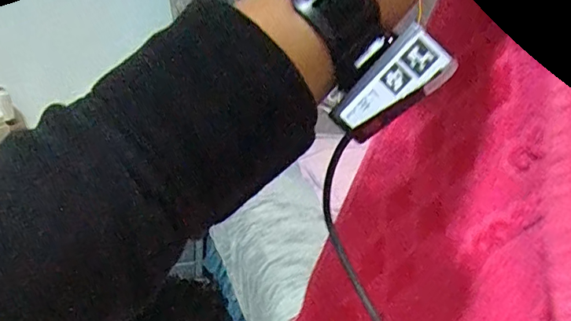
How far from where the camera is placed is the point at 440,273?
15.24 inches

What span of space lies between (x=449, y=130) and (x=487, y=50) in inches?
2.61

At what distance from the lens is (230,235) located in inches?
40.21

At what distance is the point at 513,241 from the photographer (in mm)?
350

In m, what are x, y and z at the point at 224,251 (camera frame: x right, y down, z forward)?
(-0.132, 0.197, 1.036)

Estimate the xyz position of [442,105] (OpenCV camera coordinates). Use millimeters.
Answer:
(125, -44, 381)

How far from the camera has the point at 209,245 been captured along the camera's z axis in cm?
114.1

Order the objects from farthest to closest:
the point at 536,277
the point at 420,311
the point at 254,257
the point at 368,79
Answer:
the point at 254,257 > the point at 420,311 > the point at 536,277 > the point at 368,79

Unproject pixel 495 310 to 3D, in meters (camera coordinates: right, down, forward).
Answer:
(0.159, 0.113, 0.362)

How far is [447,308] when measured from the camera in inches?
15.09

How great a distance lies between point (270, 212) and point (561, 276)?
0.723 metres

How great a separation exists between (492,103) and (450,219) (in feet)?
0.318

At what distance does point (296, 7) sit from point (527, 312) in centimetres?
27.6

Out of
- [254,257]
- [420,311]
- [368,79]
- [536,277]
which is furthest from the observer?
[254,257]

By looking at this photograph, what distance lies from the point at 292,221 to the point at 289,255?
11.4 centimetres

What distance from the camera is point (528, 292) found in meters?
0.351

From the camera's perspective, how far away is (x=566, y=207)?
1.001 feet

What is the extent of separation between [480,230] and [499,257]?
24 mm

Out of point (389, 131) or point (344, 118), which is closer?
point (344, 118)

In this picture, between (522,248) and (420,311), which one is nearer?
(522,248)

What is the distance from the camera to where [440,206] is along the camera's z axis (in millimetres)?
388

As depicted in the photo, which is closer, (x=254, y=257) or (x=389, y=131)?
(x=389, y=131)

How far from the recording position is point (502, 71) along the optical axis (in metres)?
0.358
